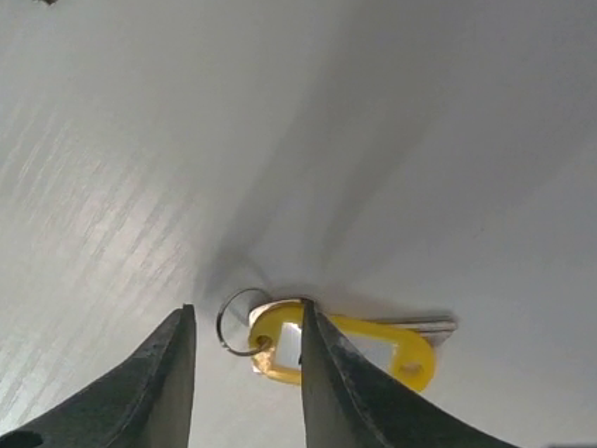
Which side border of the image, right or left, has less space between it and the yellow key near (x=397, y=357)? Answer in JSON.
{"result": "right"}

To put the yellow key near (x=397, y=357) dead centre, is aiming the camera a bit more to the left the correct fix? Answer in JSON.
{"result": "no"}

